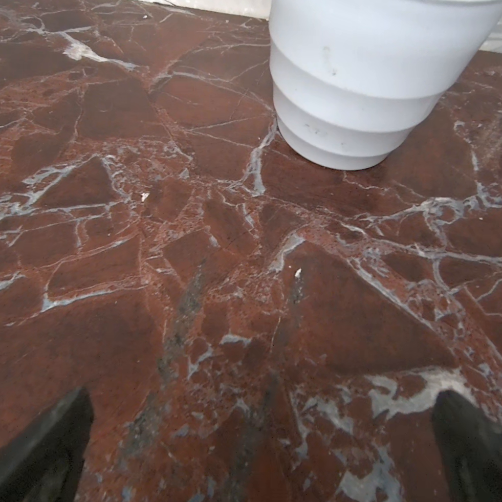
You're looking through the wrist camera. How would you move to aim straight at the white plant pot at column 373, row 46? Answer in a sentence. Move 6 cm to the right and 8 cm up to align with the white plant pot.
what depth is the white plant pot at
Answer in a sentence. The depth is 16 cm.
